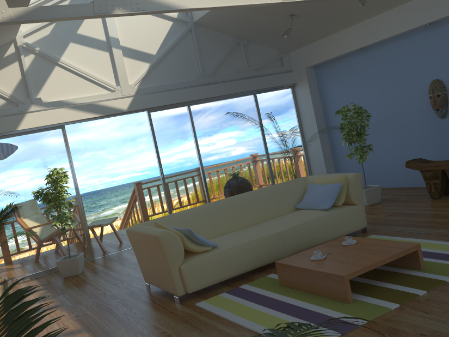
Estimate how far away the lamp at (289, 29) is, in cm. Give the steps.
Edges: (294, 14), (284, 38)
True span ≈ 39.1 cm
Apparent span = sqrt((294 - 284)^2 + (38 - 14)^2) = 26 px
Focal length ≈ 480 px
Distance from the camera = focal length * true span / apparent span = 480 * 39.1 / 26 = 721.8 cm
